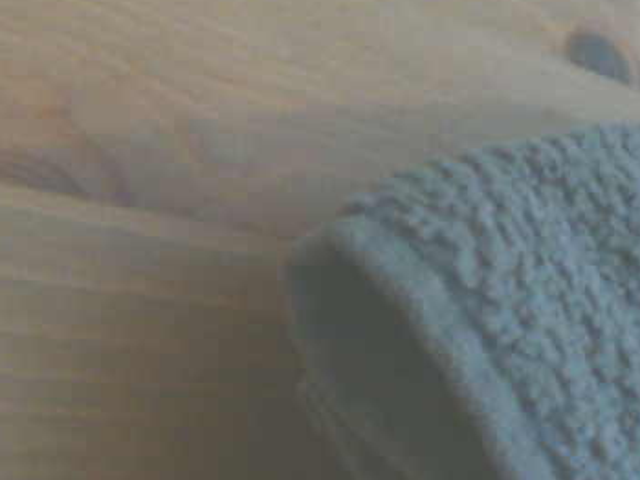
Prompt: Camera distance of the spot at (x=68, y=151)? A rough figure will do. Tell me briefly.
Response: Around 0.15 m.

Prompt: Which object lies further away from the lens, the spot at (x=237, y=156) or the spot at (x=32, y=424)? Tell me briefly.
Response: The spot at (x=237, y=156) is further.

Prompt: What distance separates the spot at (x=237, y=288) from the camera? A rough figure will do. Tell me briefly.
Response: It's roughly 0.16 m from the lens.

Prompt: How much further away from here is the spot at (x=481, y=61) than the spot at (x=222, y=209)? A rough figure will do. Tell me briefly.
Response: Depth difference is 0.04 m.

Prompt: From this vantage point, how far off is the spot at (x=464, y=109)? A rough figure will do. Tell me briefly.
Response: Depth: 0.19 m.

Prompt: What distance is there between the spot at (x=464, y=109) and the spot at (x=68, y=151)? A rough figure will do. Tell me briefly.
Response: Around 0.08 m, point to point.

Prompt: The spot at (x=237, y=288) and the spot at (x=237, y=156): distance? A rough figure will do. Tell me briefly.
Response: Estimated: 0.02 m.

